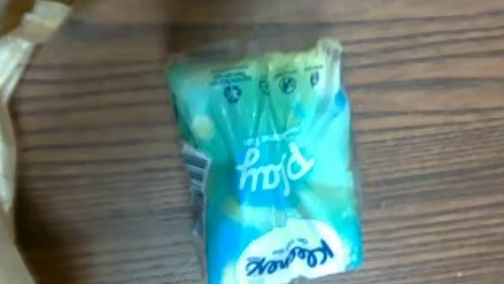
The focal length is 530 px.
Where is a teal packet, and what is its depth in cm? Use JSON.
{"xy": [261, 102], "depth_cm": 13.9}
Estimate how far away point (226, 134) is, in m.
0.139
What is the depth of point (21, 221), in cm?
17.1
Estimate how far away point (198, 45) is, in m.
0.163
